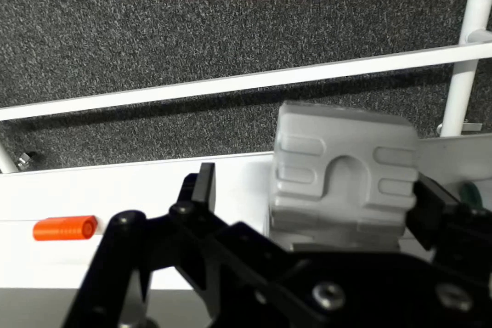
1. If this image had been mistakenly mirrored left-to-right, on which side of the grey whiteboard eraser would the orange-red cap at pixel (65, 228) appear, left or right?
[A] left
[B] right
[B]
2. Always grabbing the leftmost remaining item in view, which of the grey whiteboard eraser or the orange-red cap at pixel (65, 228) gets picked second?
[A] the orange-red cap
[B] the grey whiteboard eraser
[B]
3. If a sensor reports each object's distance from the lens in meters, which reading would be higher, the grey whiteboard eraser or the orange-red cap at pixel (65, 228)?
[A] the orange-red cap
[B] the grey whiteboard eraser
[A]
